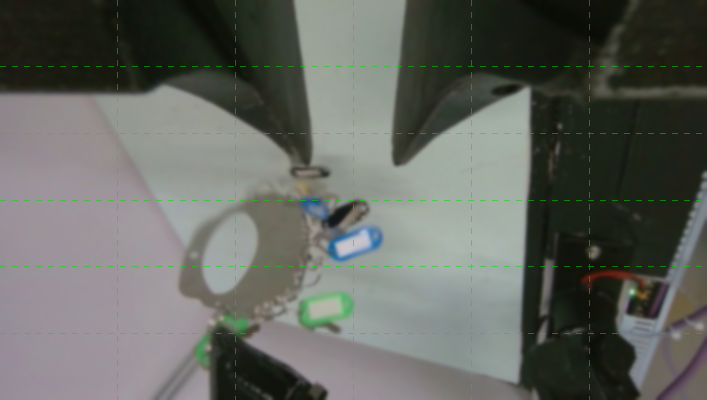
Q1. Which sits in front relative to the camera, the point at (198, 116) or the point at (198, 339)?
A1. point at (198, 116)

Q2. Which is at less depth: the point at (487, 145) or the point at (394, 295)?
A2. point at (487, 145)

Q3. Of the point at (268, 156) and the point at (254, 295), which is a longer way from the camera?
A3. point at (268, 156)

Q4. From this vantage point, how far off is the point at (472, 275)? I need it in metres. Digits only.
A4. 0.504

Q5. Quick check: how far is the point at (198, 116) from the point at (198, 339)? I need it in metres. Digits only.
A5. 0.591

